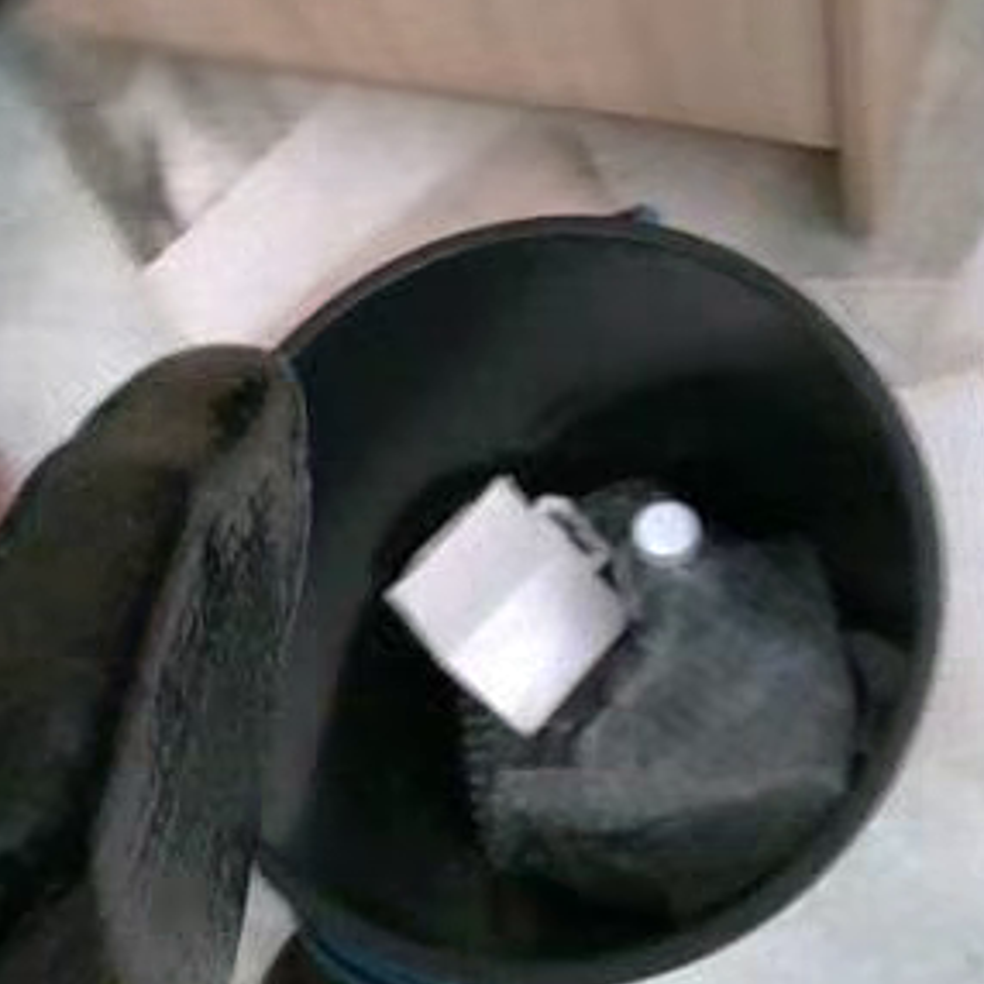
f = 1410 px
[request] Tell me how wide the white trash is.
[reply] 9.1 cm.
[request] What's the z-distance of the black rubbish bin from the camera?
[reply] 62.8 cm.
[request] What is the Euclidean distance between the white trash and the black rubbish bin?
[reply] 4.2 cm.
